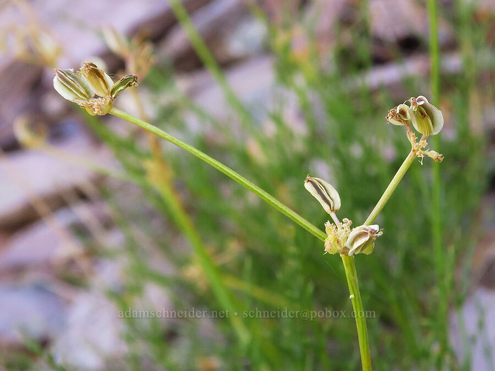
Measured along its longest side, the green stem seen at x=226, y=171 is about 4 centimetres.
